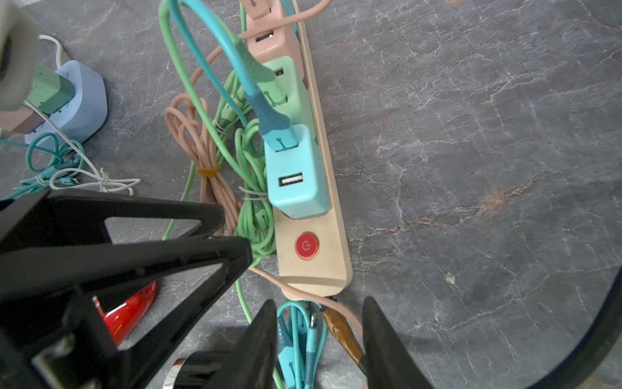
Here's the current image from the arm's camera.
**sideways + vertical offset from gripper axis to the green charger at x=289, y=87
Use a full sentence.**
The in-plane displacement from the gripper axis to the green charger at x=289, y=87 amounts to 1.7 cm to the left and 8.0 cm up.

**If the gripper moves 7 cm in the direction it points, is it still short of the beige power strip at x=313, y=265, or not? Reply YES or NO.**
NO

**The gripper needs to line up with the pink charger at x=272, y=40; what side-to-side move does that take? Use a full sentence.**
With respect to the gripper tips, the lateral displacement of the pink charger at x=272, y=40 is 2.9 cm to the left.

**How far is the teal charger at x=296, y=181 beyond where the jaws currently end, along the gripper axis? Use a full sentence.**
Depth-wise, along the approach, the teal charger at x=296, y=181 lies in front of the fingers by 3.5 cm.

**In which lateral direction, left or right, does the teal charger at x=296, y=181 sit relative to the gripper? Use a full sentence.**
Measured against the claw, the teal charger at x=296, y=181 lies left.

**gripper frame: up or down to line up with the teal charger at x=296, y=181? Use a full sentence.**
To aim directly at the teal charger at x=296, y=181, the end effector must shift, in its own frame, up.

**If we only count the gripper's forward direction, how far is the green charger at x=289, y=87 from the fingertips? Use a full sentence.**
The forward offset of the green charger at x=289, y=87 from the gripper's fingertips along the tool axis is 8.0 cm.

